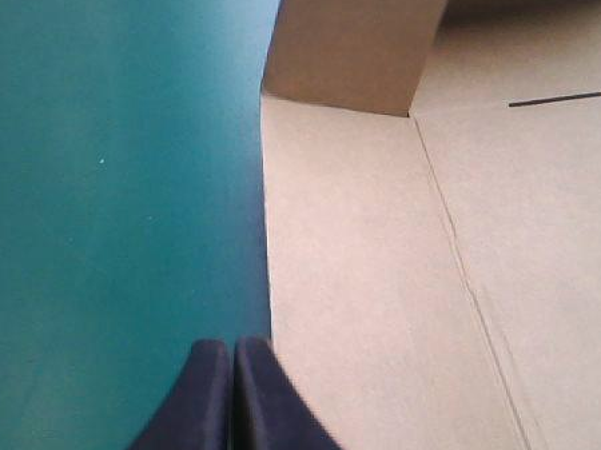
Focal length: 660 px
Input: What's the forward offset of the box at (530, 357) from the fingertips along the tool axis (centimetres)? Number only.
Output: 14.6
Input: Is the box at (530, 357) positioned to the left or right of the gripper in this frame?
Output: right
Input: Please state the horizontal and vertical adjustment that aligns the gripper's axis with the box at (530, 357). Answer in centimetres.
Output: right 13.0 and down 8.8
